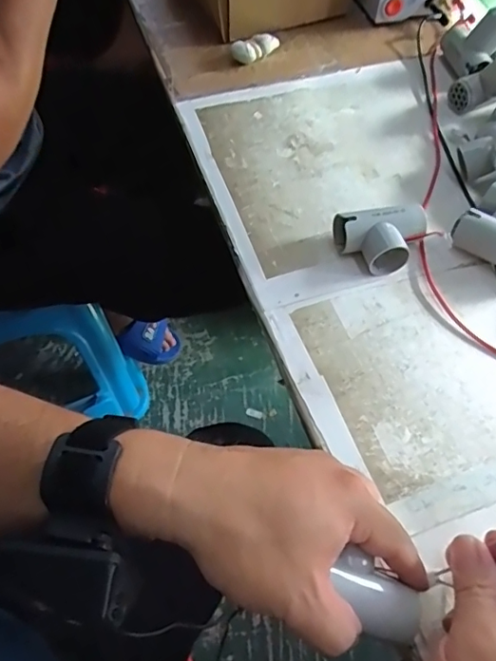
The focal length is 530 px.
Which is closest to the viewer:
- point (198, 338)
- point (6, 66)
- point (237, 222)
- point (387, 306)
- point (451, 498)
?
point (451, 498)

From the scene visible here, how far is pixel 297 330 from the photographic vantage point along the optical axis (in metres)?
0.42

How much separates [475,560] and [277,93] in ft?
1.68

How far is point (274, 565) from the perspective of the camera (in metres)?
0.24

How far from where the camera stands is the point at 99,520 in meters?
0.26

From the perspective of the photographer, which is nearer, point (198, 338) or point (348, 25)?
point (348, 25)

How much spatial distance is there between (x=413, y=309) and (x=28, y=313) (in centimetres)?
57.3

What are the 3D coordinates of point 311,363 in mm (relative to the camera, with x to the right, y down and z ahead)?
(48, 25, 406)

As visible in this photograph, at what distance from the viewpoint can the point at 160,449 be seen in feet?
0.88

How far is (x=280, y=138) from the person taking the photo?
55.1 cm

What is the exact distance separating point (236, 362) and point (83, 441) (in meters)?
1.01

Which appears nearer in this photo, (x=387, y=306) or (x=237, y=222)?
(x=387, y=306)

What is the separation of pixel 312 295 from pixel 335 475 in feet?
0.65

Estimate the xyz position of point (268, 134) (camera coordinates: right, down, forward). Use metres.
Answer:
(0.021, -0.206, 0.556)

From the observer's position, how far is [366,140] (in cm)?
55.5

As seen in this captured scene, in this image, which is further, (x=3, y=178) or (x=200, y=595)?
(x=3, y=178)

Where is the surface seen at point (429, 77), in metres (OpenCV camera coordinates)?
(0.211, -0.294, 0.616)

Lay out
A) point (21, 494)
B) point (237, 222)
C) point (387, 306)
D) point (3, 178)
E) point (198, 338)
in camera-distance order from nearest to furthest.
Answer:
point (21, 494), point (387, 306), point (237, 222), point (3, 178), point (198, 338)

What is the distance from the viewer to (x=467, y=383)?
15.85 inches

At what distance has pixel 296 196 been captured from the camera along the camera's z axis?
505 millimetres

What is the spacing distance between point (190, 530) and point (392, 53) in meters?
0.61

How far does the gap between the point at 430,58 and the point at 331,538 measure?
0.60 meters

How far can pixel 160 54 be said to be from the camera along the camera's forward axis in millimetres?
633
